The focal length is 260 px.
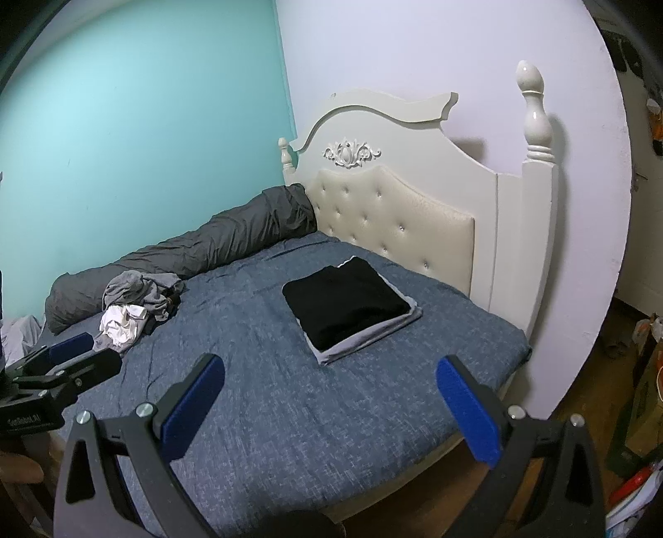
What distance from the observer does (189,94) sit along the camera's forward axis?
3.382 feet

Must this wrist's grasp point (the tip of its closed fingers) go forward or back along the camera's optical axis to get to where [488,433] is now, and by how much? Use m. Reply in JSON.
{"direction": "back", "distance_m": 0.065}

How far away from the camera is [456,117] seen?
521 mm

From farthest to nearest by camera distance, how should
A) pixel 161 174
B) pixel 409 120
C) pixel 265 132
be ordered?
1. pixel 265 132
2. pixel 161 174
3. pixel 409 120

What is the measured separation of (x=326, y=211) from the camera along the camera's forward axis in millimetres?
1168

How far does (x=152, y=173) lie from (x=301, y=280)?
3.937ft

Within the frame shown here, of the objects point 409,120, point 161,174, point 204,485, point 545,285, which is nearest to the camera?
point 204,485

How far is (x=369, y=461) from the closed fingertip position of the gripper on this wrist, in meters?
0.309

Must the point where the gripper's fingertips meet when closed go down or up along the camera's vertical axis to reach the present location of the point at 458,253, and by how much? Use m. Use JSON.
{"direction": "up", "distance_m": 0.116}

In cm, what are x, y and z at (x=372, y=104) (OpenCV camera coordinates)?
(13.2, -55.1, 62.9)

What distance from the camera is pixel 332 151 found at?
0.942 metres

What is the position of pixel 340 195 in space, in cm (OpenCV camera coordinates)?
(4.5, -36.9, 100.8)

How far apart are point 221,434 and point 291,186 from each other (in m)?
1.227

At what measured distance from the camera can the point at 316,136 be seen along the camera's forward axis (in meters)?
1.009

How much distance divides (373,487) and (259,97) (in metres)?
1.846

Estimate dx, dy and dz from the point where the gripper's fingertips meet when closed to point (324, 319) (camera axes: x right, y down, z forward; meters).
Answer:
(-0.013, 0.041, 0.427)

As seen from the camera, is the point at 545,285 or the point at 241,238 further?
the point at 241,238

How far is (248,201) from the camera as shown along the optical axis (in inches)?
57.68

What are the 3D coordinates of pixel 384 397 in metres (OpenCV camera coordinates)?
(0.099, 0.203, 0.416)

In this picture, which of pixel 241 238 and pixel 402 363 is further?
pixel 241 238

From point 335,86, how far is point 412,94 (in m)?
0.482

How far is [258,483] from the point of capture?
29.9 cm

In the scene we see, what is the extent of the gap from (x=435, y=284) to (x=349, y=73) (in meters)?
0.910

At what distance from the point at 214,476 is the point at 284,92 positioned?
1.876m

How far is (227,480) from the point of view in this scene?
1.002 ft

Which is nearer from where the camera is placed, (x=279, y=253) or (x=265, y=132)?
(x=279, y=253)

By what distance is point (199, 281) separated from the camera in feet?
3.634
